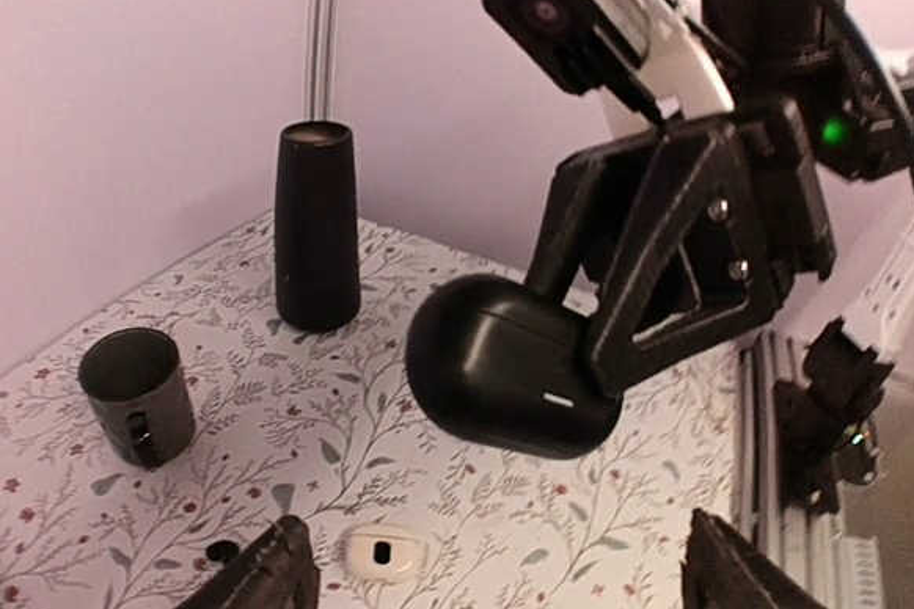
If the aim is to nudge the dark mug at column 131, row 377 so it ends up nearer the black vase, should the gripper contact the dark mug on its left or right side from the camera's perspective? left
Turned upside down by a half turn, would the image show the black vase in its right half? yes
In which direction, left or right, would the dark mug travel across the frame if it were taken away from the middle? left
